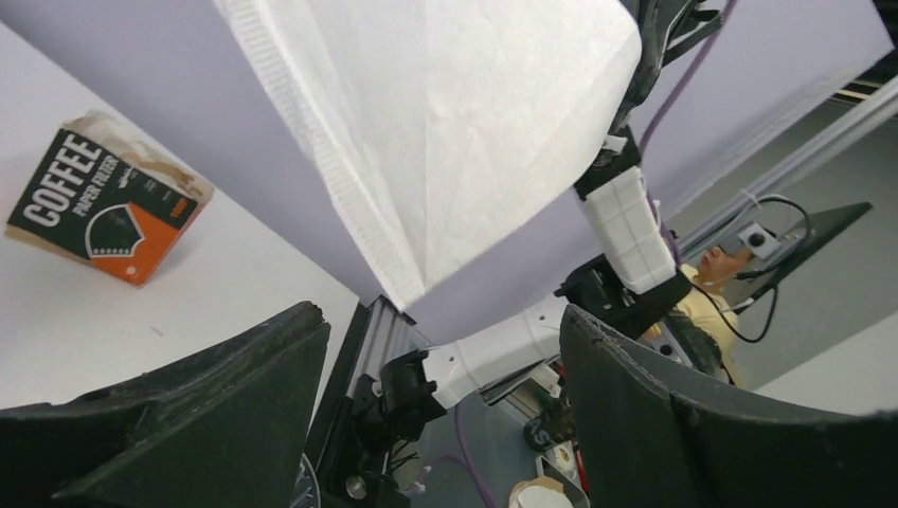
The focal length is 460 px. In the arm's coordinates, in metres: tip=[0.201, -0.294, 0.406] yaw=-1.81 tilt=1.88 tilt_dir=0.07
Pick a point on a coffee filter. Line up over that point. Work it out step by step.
Coffee filter: at (455, 127)
Spot straight below the gripper: below the image
Error right in the image ≈ -0.038 m
Error up in the image ≈ -0.017 m, ignoring height (the point only appears above the landing spot because of the viewpoint)
Image right, in the arm's axes = (cos(yaw), sin(yaw)) = (cos(-1.81), sin(-1.81)) = (-0.237, -0.972)
Image up, in the arm's axes = (-sin(yaw), cos(yaw)) = (0.972, -0.237)
Move = error right × image right + error up × image up = -0.038 × (-0.237, -0.972) + (-0.017) × (0.972, -0.237) = (-0.008, 0.041) m
Target = tip + move = (0.201, -0.294) + (-0.008, 0.041) = (0.193, -0.253) m
Distance to move = √((-0.008)² + 0.041²) = 0.042 m
Lined up before moving (within 0.02 m)? 0.042 ≥ 0.02, so no
